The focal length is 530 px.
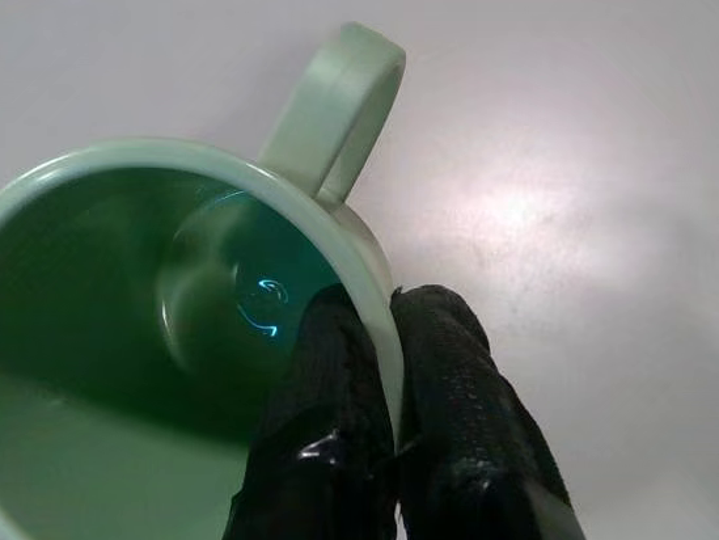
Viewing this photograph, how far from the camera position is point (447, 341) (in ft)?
0.234

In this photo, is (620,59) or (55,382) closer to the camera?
(55,382)

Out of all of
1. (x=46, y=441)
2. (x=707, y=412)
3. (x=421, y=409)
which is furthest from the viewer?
(x=707, y=412)

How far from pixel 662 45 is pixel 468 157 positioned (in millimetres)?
86

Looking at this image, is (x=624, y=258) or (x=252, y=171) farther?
(x=624, y=258)

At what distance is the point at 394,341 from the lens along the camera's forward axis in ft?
0.253

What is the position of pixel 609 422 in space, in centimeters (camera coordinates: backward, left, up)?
(-18.3, -8.5, -5.2)

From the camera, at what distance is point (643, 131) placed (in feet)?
0.651

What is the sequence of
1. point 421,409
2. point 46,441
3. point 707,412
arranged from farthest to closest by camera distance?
point 707,412 > point 46,441 > point 421,409

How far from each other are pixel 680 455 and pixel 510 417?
0.505ft

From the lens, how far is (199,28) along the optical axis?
0.235 m

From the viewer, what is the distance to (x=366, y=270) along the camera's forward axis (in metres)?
0.077

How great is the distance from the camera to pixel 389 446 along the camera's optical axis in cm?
6.6

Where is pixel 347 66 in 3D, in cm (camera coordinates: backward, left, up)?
(-8.9, 0.2, 3.4)

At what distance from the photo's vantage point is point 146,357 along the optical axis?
0.140m

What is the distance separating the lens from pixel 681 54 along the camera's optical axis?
20.4 centimetres

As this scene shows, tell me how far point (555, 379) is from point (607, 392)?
1.8cm

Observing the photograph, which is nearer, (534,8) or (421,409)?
(421,409)

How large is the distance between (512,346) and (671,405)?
0.181 feet

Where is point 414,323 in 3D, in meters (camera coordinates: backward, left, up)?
(-0.077, -0.008, -0.008)

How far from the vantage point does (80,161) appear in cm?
7.8

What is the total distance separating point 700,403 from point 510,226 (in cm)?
8.6

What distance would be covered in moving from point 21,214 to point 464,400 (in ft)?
0.239
